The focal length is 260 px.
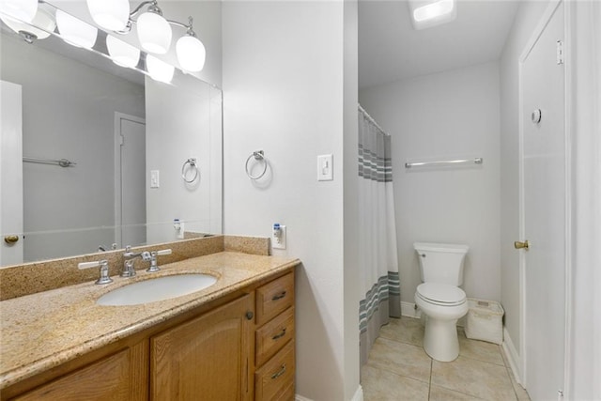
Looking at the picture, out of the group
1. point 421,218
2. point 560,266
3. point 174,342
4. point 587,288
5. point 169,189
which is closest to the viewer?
point 174,342

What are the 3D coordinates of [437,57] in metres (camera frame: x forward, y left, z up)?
(2.34, -1.23, 1.28)

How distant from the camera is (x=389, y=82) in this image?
2795 mm

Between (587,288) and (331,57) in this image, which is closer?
(587,288)

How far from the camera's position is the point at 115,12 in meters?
1.07

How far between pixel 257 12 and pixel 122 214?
1354mm

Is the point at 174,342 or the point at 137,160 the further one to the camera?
the point at 137,160

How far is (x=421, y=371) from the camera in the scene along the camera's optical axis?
1760 mm

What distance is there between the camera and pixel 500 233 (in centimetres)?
231

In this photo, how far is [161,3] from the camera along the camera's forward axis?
1369mm

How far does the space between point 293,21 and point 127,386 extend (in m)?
1.67

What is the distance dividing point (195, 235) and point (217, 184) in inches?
13.1

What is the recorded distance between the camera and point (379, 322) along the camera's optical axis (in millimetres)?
2242

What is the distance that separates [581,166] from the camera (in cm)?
96

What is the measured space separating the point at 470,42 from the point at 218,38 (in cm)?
198

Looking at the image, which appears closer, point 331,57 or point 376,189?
point 331,57

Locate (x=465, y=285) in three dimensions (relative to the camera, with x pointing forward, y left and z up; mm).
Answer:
(2449, -1551, -804)

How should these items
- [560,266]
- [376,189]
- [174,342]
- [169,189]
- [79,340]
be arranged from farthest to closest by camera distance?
[376,189] > [169,189] > [560,266] > [174,342] > [79,340]

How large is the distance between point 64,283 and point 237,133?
1.08 meters

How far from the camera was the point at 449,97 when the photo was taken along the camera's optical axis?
8.34ft

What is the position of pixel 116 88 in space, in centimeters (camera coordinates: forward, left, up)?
(120, 84, 51)

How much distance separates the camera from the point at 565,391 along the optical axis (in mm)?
1058

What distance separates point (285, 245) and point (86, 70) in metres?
1.19
